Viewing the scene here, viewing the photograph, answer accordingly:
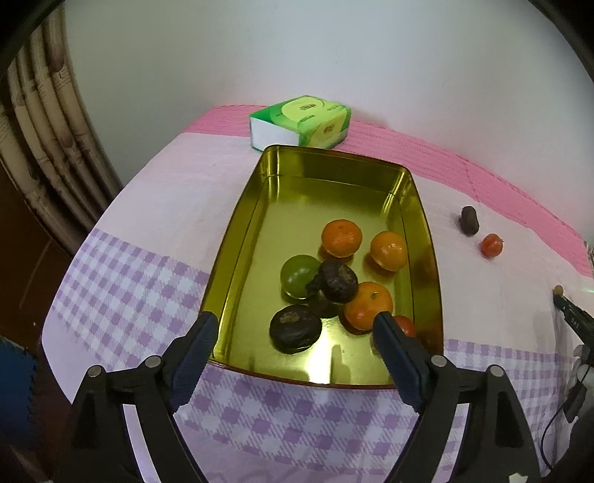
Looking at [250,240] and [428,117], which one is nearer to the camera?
[250,240]

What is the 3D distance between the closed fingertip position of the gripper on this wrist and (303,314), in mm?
41

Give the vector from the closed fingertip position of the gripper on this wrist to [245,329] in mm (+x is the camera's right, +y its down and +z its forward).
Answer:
(-43, 31, 54)

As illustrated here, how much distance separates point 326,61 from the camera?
320 mm

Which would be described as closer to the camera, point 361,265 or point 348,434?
point 348,434

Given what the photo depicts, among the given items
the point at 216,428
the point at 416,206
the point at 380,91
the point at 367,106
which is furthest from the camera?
the point at 367,106

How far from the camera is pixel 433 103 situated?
0.314m

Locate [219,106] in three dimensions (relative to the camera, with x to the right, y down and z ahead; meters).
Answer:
(-0.182, -0.346, 0.444)

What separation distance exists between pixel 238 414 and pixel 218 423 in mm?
20

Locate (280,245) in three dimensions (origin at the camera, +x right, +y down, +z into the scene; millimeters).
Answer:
(-15, -7, 231)

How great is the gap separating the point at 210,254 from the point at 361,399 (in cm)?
19.6

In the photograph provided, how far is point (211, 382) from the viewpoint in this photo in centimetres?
15.8

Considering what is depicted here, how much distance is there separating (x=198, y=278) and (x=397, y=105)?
0.453 m

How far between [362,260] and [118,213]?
33.0cm

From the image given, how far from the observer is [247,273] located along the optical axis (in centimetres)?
21.3

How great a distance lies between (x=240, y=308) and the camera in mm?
194

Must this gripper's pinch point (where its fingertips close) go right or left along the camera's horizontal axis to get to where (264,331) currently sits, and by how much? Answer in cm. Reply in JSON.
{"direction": "left", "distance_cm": 2.6}

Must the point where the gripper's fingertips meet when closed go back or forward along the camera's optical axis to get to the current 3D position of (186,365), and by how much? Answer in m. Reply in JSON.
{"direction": "back", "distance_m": 0.062}

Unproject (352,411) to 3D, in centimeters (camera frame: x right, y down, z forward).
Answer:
(4.6, 12.9, 15.0)

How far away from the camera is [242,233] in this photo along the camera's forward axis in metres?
0.216

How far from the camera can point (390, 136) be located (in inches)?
14.85

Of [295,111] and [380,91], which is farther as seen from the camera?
[380,91]

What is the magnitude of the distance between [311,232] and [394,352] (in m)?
0.175

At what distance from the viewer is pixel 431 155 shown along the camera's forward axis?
35.6cm

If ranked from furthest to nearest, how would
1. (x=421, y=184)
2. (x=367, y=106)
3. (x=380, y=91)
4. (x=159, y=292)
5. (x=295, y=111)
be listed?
(x=367, y=106) → (x=380, y=91) → (x=421, y=184) → (x=295, y=111) → (x=159, y=292)

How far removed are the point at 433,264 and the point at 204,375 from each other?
214 mm

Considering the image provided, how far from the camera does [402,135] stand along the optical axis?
38.5cm
